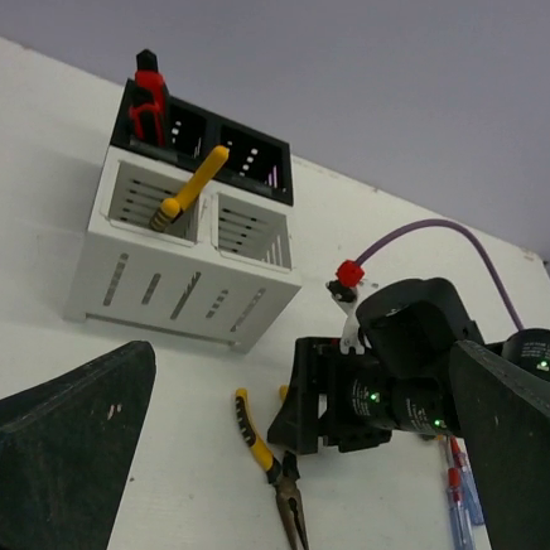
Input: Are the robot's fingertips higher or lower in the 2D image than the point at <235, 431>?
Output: Higher
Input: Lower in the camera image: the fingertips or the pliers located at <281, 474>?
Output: The pliers located at <281, 474>
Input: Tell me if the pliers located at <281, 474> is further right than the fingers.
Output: No
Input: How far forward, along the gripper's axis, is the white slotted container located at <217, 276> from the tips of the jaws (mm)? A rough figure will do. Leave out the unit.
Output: 201
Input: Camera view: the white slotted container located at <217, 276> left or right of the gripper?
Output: left
